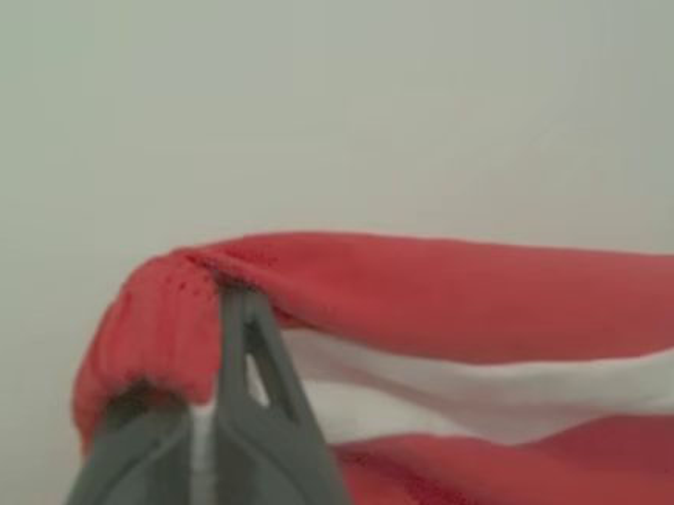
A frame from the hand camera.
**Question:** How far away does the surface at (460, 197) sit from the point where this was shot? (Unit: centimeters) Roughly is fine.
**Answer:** 28 centimeters

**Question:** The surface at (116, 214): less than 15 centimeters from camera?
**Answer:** no

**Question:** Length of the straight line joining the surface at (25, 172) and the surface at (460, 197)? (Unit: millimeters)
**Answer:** 161 millimeters

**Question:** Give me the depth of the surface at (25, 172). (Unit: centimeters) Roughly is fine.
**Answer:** 18 centimeters

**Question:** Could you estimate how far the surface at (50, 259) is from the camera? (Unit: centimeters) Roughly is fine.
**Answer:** 18 centimeters

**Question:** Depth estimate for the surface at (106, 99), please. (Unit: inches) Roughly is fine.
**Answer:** 7 inches

